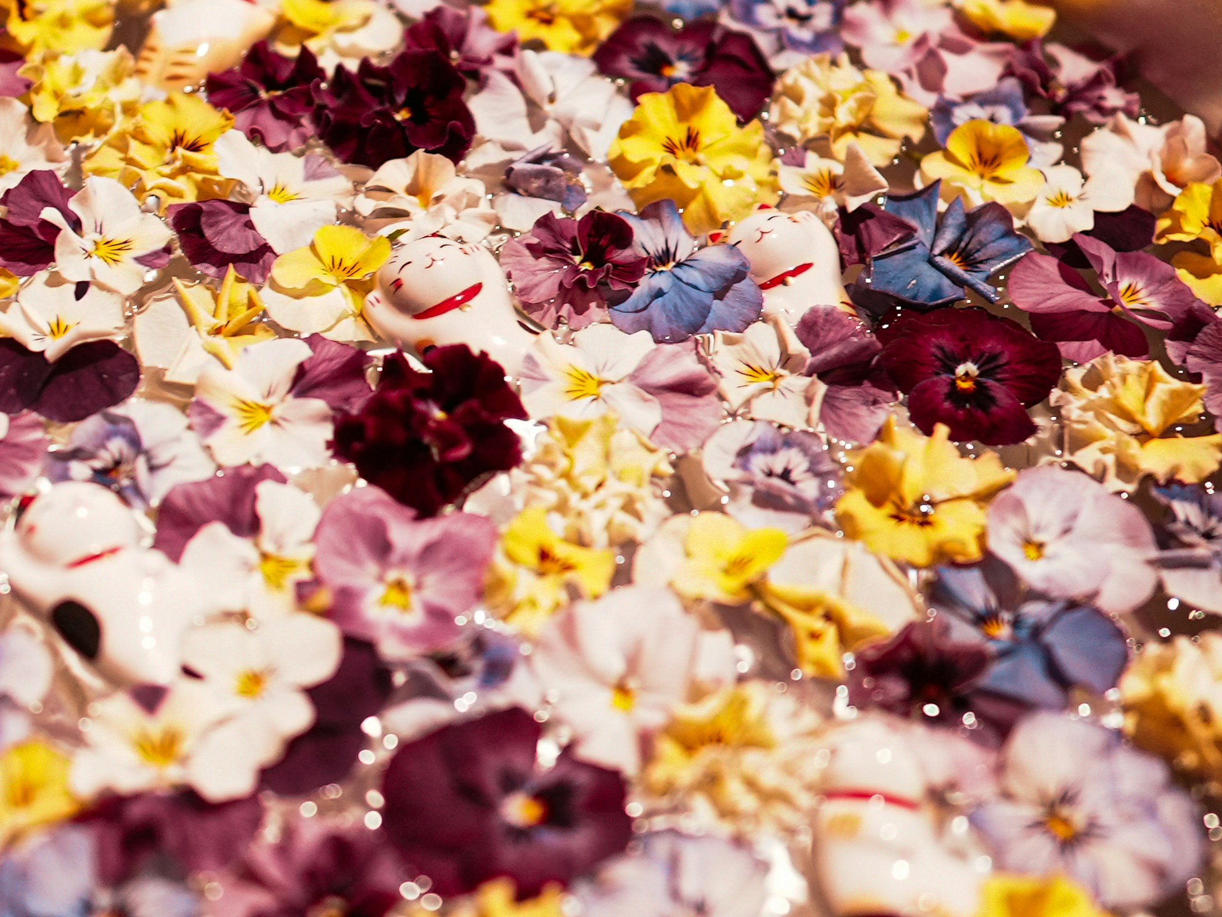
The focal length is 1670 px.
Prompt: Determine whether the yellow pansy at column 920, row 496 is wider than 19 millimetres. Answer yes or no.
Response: Yes

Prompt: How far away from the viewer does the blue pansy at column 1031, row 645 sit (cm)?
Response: 35.9 centimetres, roughly.

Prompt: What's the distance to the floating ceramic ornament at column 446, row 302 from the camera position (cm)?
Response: Maybe 38.9 centimetres.

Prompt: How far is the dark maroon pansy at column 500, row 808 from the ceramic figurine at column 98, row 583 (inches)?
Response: Around 3.8 inches.

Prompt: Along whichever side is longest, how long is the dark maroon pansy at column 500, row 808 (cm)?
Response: It measures roughly 5.1 centimetres.

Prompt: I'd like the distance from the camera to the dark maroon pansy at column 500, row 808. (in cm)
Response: The camera is 33.9 centimetres from the dark maroon pansy at column 500, row 808.

